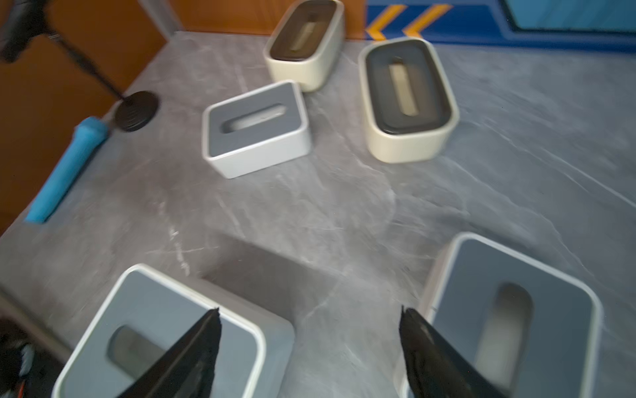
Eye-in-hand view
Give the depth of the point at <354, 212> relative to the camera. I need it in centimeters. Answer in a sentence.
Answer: The image puts the point at <354, 212> at a depth of 34.6 cm.
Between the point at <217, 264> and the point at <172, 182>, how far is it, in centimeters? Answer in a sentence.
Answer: The point at <172, 182> and the point at <217, 264> sit about 19.8 cm from each other.
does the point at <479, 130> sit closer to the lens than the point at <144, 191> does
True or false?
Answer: true
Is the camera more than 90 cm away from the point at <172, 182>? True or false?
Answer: false
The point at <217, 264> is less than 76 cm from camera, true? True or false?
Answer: true
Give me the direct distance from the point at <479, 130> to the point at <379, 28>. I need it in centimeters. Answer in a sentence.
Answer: The vector from the point at <479, 130> to the point at <379, 28> has a length of 31.6 cm.
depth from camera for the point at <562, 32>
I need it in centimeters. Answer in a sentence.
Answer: The point at <562, 32> appears at a camera distance of 40.3 cm.
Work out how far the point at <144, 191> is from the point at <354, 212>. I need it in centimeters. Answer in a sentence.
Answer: The estimated distance from the point at <354, 212> to the point at <144, 191> is 41.4 cm.
